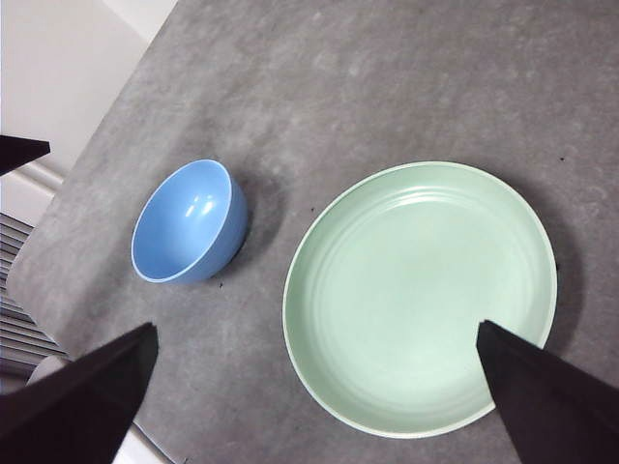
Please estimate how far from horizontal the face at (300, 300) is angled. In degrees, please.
approx. 63°
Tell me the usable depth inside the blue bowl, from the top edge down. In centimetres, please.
approx. 5.4 centimeters
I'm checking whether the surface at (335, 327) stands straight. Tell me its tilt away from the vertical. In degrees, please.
approx. 80°
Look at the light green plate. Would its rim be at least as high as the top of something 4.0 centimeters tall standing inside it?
no
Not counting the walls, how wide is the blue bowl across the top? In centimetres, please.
approx. 13.4 centimeters
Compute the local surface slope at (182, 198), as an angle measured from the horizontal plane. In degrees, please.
approx. 59°
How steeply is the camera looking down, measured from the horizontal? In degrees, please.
approx. 47°
